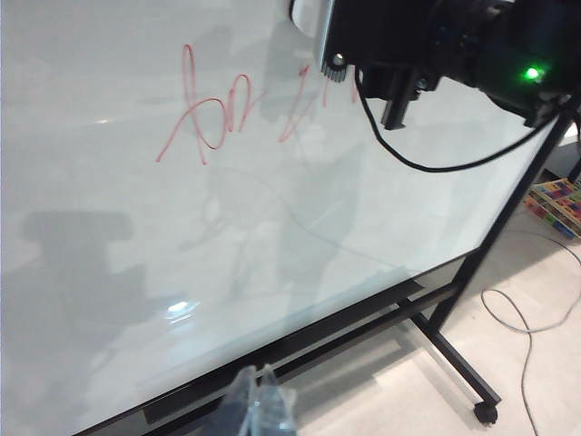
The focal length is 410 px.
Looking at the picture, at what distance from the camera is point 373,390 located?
1.265 metres

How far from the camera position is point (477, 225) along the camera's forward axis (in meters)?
0.962

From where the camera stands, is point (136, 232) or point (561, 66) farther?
point (136, 232)

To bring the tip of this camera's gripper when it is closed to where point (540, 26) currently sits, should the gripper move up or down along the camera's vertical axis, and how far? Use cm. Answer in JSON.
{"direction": "up", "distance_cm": 14.8}

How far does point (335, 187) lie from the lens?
55.8cm

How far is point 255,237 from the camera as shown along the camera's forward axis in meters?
0.527

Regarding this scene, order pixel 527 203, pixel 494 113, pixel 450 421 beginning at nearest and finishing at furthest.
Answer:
pixel 494 113, pixel 450 421, pixel 527 203

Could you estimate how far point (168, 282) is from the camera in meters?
0.488

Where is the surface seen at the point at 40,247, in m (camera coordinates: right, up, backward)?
(-0.230, -0.025, -0.370)

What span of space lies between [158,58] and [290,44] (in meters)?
0.122

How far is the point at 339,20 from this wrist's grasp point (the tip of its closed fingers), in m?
0.247

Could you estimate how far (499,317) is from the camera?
5.248 feet

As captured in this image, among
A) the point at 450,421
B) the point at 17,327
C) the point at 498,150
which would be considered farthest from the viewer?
the point at 450,421

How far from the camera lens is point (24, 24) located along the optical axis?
26.6cm

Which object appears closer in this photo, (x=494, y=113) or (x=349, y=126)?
(x=349, y=126)

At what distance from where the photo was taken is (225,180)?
44.0 centimetres

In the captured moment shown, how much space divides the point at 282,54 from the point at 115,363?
1.392ft

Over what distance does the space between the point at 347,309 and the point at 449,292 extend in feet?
1.577

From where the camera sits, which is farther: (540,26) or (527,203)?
(527,203)

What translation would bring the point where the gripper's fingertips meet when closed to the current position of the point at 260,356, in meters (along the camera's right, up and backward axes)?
(-0.056, -0.203, -0.630)

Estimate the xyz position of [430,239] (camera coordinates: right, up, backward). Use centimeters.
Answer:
(27.4, -4.2, -85.5)

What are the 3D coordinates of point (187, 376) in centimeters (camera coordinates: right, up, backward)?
(-17.2, -24.5, -64.3)

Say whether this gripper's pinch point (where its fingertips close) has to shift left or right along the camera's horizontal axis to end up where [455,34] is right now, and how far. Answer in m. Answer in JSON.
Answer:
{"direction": "right", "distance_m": 0.116}

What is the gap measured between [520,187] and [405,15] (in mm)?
800

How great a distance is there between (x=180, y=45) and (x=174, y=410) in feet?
1.754

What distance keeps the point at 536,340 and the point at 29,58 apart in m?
1.745

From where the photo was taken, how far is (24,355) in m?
0.434
